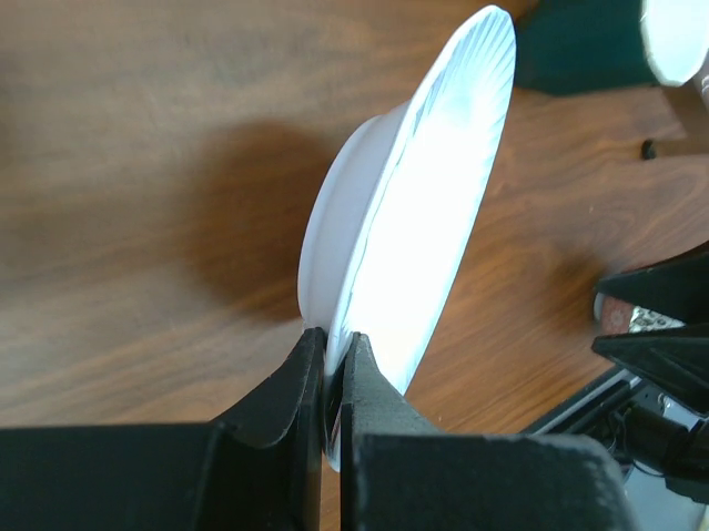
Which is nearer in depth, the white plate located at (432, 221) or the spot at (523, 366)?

The white plate located at (432, 221).

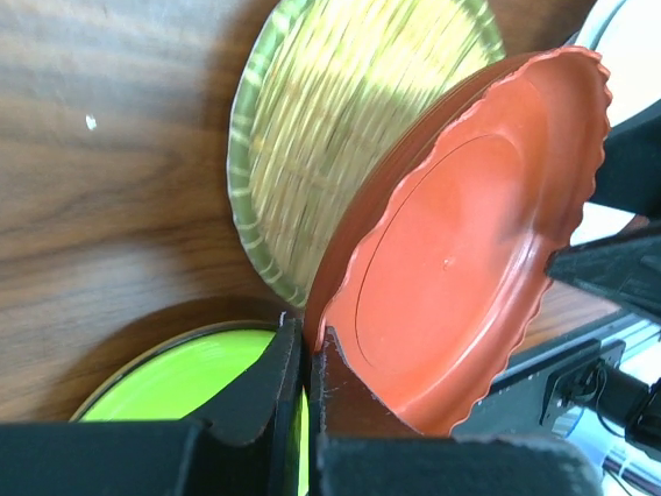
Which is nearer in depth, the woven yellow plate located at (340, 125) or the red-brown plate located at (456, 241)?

The red-brown plate.

